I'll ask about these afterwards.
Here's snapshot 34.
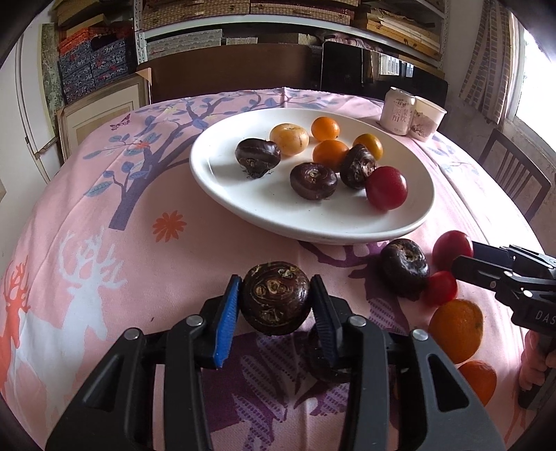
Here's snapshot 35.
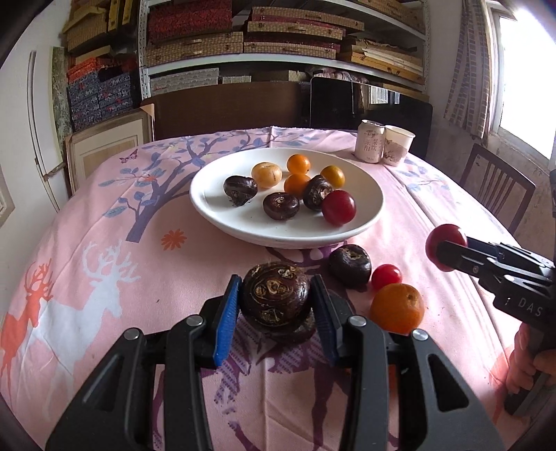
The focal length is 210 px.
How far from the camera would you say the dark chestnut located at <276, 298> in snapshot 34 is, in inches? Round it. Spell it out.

four inches

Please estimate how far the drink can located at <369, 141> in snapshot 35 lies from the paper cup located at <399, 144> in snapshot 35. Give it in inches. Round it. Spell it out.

three inches

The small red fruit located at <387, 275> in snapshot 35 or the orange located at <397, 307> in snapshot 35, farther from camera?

the small red fruit

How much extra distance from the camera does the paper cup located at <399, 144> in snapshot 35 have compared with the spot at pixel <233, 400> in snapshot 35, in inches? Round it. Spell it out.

eleven inches

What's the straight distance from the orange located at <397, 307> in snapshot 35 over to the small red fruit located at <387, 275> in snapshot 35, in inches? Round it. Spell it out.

two inches

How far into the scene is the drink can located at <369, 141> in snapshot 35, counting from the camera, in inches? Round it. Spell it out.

sixteen inches

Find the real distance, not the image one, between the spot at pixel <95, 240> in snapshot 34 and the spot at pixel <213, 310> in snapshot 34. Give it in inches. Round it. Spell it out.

six inches

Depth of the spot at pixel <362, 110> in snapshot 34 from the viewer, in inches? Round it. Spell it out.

sixteen inches

